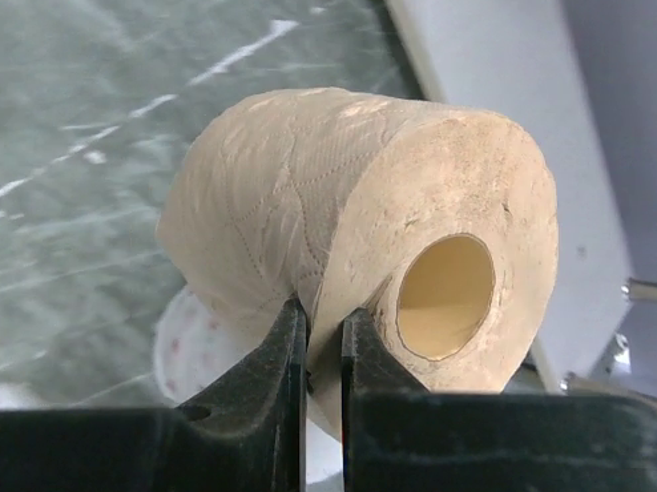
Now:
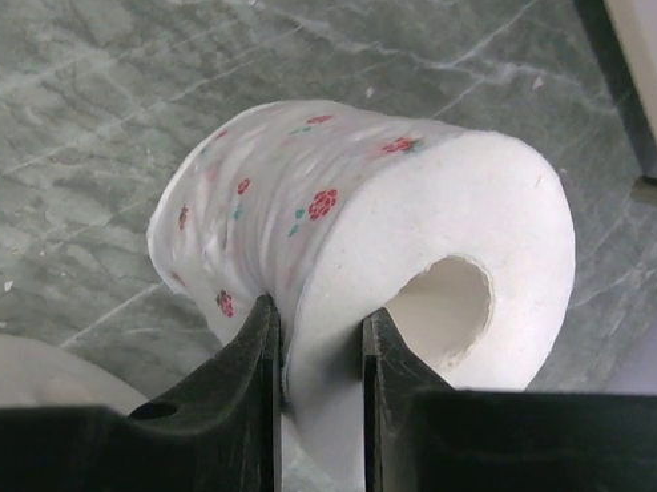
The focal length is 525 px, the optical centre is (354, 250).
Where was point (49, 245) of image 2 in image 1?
[78, 330]
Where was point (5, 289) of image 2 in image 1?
[37, 356]
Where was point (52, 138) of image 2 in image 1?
[105, 257]
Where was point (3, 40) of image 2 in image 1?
[97, 192]
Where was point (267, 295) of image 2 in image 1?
moved
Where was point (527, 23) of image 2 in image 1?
hidden
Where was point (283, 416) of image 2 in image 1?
on the gripper
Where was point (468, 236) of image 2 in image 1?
moved
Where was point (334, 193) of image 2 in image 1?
moved
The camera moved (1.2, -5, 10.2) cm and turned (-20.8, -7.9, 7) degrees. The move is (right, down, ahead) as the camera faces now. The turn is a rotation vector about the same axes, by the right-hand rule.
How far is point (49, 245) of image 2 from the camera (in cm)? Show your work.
Match in image 1: (78, 330)
Lens distortion: small
Without the rotation = (78, 330) rotated by (20.8, 7.9, -7) degrees = (164, 166)
Shift in x = 164 − 49 = 115 px
Pixels from centre = 164 − 354 = -190 px
Depth = (focal length × move right − pixels from centre × move ahead) ÷ shift = (525 × 1.2 − (-190) × 10.2) ÷ 115 = (630 − (-1938)) ÷ 115 = 2568 ÷ 115 = 22.3 cm
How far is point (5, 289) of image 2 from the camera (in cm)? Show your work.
Match in image 1: (37, 356)
Lens distortion: small
Without the rotation = (37, 356) rotated by (20.8, 7.9, -7) degrees = (136, 193)
Shift in x = 136 − 5 = 131 px
Pixels from centre = 136 − 354 = -218 px
Depth = (focal length × move right − pixels from centre × move ahead) ÷ shift = (525 × 1.2 − (-218) × 10.2) ÷ 131 = (630 − (-2223.6)) ÷ 131 = 2853.6 ÷ 131 = 21.8 cm
